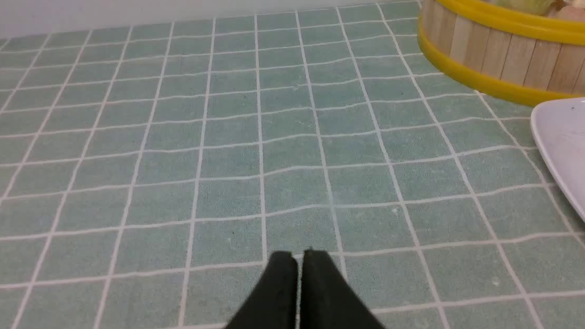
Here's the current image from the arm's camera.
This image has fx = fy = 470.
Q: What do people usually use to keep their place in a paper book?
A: A bookmark
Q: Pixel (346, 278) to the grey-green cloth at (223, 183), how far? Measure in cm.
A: As the crow flies, pixel (346, 278) to the grey-green cloth at (223, 183) is 11.9 centimeters.
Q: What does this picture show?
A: It shows a mostly empty checked cloth seen from a gripper's camera, with a pale dish and a yellow-rimmed container partly visible on the right.
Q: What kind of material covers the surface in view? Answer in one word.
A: Cloth
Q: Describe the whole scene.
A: A grey-green cloth with a grid of pale lines fills most of the view. At the right edge there is part of a pale round dish, and above it part of a round container with yellow bands. The dark tip of a gripper pokes in at the bottom.
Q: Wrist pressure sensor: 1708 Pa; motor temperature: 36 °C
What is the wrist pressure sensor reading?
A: The wrist pressure sensor reads 1708 Pa.
